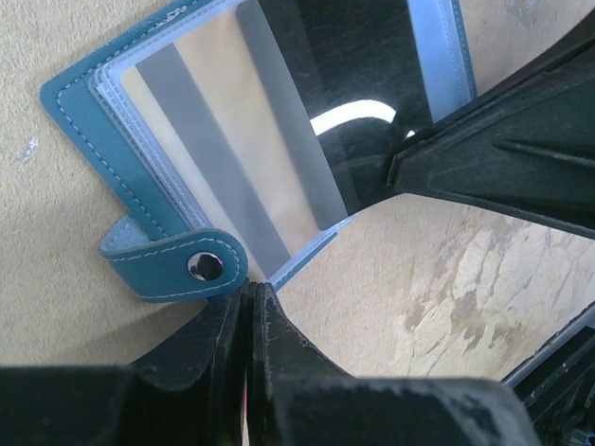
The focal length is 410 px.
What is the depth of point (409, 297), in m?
0.213
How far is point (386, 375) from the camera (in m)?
0.220
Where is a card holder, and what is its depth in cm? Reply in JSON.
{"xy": [179, 107], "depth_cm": 11.7}
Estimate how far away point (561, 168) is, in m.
0.139
